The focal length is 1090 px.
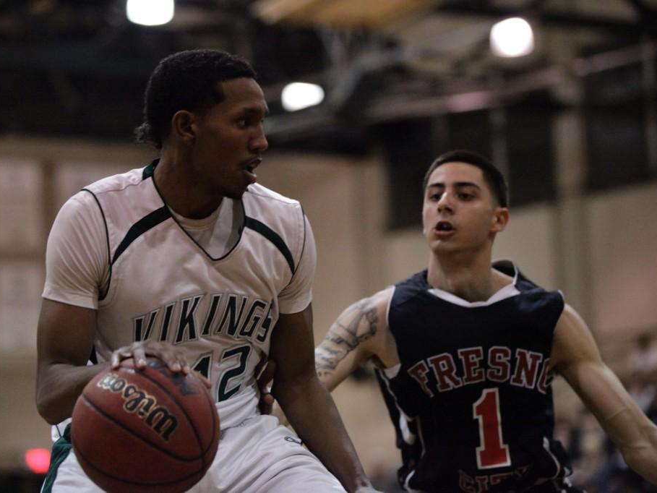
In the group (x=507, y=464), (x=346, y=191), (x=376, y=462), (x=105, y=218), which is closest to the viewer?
(x=105, y=218)

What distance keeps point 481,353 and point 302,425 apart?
3.99ft

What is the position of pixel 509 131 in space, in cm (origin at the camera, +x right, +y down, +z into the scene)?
(296, -187, 1780)

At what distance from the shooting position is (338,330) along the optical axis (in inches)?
186

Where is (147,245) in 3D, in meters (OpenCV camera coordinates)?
(-0.55, 0.00, 3.33)

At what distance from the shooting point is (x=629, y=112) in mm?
16260

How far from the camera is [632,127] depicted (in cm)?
1621

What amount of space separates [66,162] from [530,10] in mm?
8492

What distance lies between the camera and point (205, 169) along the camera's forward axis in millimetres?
3329

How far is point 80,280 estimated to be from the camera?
3.20 metres

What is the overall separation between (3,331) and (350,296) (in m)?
6.15

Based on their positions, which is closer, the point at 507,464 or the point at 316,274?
the point at 507,464

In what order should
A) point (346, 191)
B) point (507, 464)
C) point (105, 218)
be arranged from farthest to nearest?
point (346, 191)
point (507, 464)
point (105, 218)

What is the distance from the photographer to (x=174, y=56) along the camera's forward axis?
341cm

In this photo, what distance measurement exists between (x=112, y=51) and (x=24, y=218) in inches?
136

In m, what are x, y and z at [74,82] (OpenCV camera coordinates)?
(-4.29, -2.78, 18.52)

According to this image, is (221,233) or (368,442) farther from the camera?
(368,442)

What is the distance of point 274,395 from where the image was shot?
371cm

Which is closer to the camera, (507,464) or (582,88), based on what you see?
(507,464)

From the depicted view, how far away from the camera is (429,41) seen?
57.4 feet

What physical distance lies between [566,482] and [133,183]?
236cm

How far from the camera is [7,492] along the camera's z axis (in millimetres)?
17104

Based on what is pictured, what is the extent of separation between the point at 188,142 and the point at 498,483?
209cm
